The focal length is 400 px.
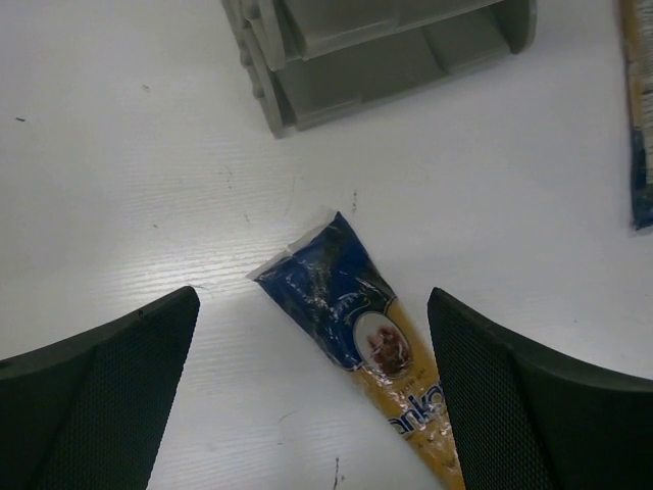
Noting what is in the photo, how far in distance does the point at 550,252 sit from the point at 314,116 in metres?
0.243

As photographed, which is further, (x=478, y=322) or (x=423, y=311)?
(x=423, y=311)

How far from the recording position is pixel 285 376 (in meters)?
0.326

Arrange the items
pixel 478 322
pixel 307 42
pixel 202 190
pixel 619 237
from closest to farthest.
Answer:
pixel 478 322
pixel 307 42
pixel 202 190
pixel 619 237

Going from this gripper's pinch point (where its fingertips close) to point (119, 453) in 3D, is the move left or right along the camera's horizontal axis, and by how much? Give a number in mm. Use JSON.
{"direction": "left", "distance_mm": 43}

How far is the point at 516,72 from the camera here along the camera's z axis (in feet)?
1.224

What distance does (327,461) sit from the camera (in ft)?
1.062

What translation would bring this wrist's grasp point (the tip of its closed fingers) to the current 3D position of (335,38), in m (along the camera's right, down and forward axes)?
(0.011, -0.134, 0.073)

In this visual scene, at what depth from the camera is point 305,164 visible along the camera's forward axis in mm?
343

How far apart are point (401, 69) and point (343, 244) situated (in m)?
0.164

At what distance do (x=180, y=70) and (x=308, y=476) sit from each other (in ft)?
1.157

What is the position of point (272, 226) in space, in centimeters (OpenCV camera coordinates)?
(-4.5, -1.9, 33.5)

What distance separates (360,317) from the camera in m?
0.306

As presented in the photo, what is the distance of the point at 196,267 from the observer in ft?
1.068

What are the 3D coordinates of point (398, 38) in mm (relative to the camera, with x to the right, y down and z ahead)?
(63, -185, 350)

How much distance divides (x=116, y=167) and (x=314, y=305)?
0.647 feet

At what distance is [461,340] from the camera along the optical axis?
10.8 centimetres

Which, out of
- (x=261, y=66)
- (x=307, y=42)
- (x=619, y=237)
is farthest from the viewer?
(x=619, y=237)

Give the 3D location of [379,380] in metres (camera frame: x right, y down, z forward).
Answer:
(0.040, 0.099, 0.303)

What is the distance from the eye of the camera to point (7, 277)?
1.013 feet

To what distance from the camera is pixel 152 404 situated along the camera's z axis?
0.111 meters

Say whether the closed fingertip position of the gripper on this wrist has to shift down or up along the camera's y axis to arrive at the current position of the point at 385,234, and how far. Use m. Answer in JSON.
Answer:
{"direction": "up", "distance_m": 0.029}

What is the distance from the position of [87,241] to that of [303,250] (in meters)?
0.174

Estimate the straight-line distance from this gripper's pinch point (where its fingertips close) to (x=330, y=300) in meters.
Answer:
0.157

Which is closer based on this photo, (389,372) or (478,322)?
(478,322)

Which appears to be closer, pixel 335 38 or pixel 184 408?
pixel 335 38

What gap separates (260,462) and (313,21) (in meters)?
0.316
